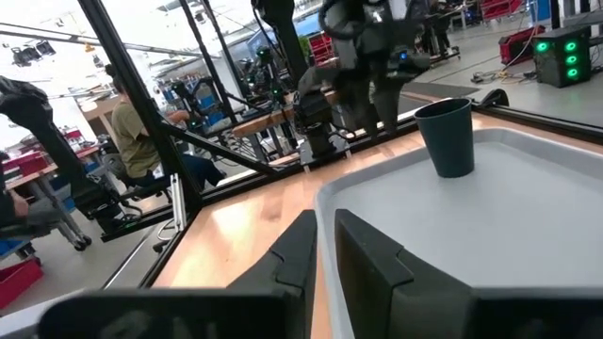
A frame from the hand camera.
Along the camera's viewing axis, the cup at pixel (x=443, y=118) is 456 mm out.
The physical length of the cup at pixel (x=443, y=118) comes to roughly 126 mm.
